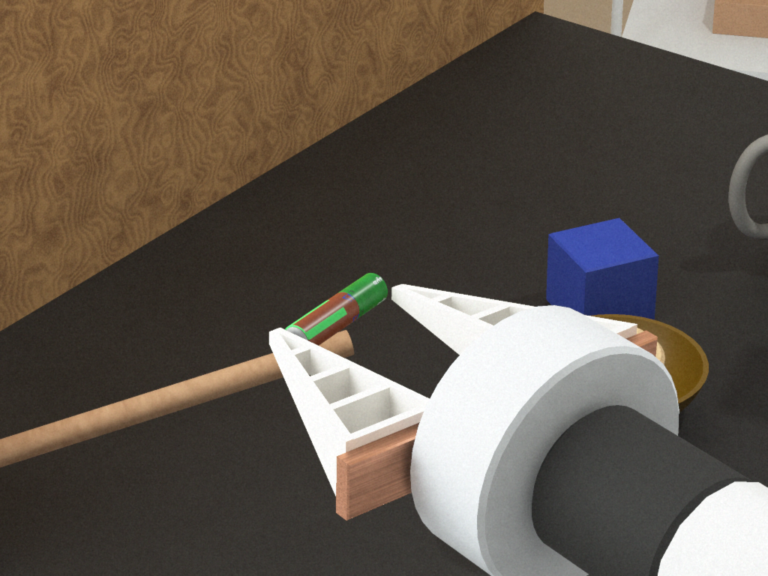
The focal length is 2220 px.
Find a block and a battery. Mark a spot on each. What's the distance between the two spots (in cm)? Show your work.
Block: pixel (602, 271), depth ≈ 129.8 cm
Battery: pixel (340, 310), depth ≈ 70.8 cm
Offset across the image ≈ 14.3 cm
Depth offset = 129.8 - 70.8 = 59.0 cm
Total distance = √(offset across the image² + depth offset²) = √(14.3² + 59.0²) = 60.7 cm
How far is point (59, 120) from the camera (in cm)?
131.5
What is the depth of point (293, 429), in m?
1.243
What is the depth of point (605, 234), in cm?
132.9
